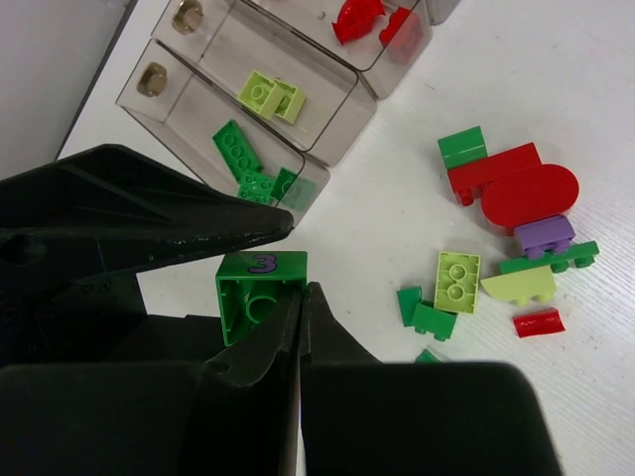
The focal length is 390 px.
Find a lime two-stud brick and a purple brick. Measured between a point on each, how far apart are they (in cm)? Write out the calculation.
Lime two-stud brick: pixel (459, 270), depth ≈ 31.3 cm
Purple brick: pixel (552, 233), depth ≈ 25.2 cm
Gap in the image plane ≈ 4.8 cm
Depth gap = 31.3 − 25.2 = 6.1 cm
Distance = √(gap in the image plane² + depth gap²) = √(4.8² + 6.1²) = 7.8 cm
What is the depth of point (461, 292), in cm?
31.1
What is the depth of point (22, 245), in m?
0.102
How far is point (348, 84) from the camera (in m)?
0.376
